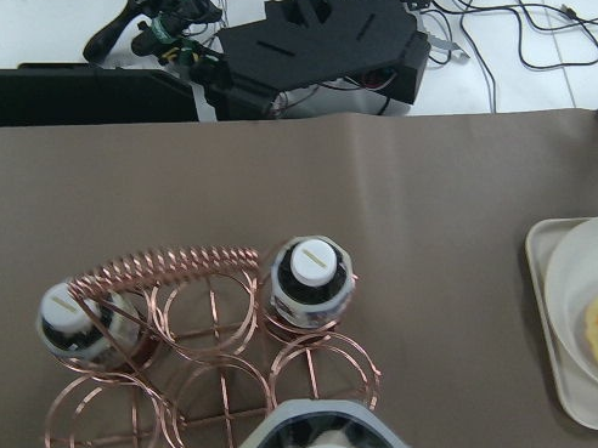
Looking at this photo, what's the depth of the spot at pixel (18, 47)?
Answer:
Close to 84.1 cm.
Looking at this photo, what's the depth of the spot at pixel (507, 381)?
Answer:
Close to 57.6 cm.
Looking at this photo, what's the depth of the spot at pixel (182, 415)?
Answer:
Close to 55.1 cm.
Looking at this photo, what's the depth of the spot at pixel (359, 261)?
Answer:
Close to 61.8 cm.
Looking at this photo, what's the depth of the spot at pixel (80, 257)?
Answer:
Close to 60.7 cm.
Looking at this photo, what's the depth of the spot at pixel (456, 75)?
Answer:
Close to 84.8 cm.
